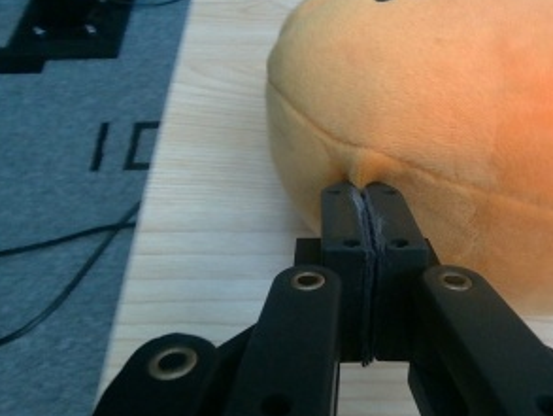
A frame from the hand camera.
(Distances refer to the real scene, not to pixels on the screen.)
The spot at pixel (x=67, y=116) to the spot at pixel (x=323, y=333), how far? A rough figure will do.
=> Around 117cm.
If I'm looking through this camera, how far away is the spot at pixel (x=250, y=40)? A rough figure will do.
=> Around 24cm.
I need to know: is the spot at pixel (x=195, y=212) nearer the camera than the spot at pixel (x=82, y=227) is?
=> Yes.
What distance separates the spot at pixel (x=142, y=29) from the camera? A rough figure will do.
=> Around 123cm.
